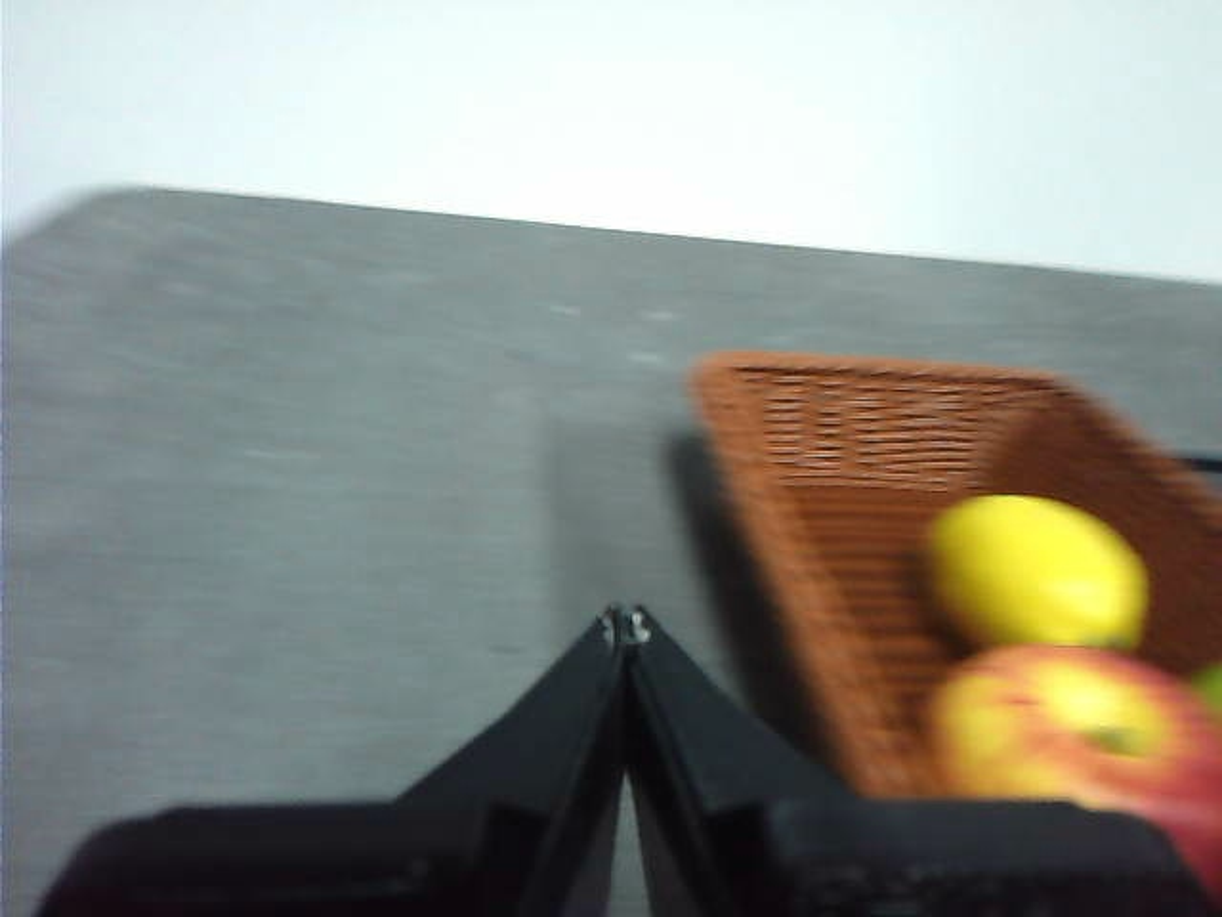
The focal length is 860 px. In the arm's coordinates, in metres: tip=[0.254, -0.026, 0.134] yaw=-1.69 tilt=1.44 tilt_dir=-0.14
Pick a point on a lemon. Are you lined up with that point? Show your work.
Lemon: pixel (1035, 570)
Going straight down, the gripper lands: below the picture
Gap right in the picture ≈ 0.146 m
Gap up in the picture ≈ 0.132 m
Picture right, in the arm's axes = (cos(yaw), sin(yaw)) = (cos(-1.69), sin(-1.69)) = (-0.119, -0.993)
Picture up, in the arm's axes = (-sin(yaw), cos(yaw)) = (0.993, -0.119)
Move = gap right * picture right + gap up * picture up = 0.146 * (-0.119, -0.993) + 0.132 * (0.993, -0.119) = (0.114, -0.161) m
New position = tip + move = (0.254, -0.026) + (0.114, -0.161) = (0.368, -0.187) m
Length of the move = sqrt(0.114^2 + (-0.161)^2) = 0.197 m
Lined up (within 0.02 m)? 0.197 >= 0.02, so no
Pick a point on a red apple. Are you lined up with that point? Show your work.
Red apple: pixel (1068, 736)
Going straight down, the gripper lands: below the picture
Gap right in the picture ≈ 0.107 m
Gap up in the picture ≈ 0.039 m
Picture right, in the arm's axes = (cos(yaw), sin(yaw)) = (cos(-1.69), sin(-1.69)) = (-0.119, -0.993)
Picture up, in the arm's axes = (-sin(yaw), cos(yaw)) = (0.993, -0.119)
Move = gap right * picture right + gap up * picture up = 0.107 * (-0.119, -0.993) + 0.039 * (0.993, -0.119) = (0.026, -0.111) m
New position = tip + move = (0.254, -0.026) + (0.026, -0.111) = (0.280, -0.137) m
Length of the move = sqrt(0.026^2 + (-0.111)^2) = 0.114 m
Lined up (within 0.02 m)? 0.114 >= 0.02, so no
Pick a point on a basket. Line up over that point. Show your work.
Basket: pixel (841, 497)
Going straight down, the gripper lands: below the picture
Gap right in the picture ≈ 0.117 m
Gap up in the picture ≈ 0.243 m
Picture right, in the arm's axes = (cos(yaw), sin(yaw)) = (cos(-1.69), sin(-1.69)) = (-0.119, -0.993)
Picture up, in the arm's axes = (-sin(yaw), cos(yaw)) = (0.993, -0.119)
Move = gap right * picture right + gap up * picture up = 0.117 * (-0.119, -0.993) + 0.243 * (0.993, -0.119) = (0.227, -0.145) m
New position = tip + move = (0.254, -0.026) + (0.227, -0.145) = (0.481, -0.171) m
Length of the move = sqrt(0.227^2 + (-0.145)^2) = 0.269 m
Lined up before the move (within 0.02 m)? 0.269 >= 0.02, so no
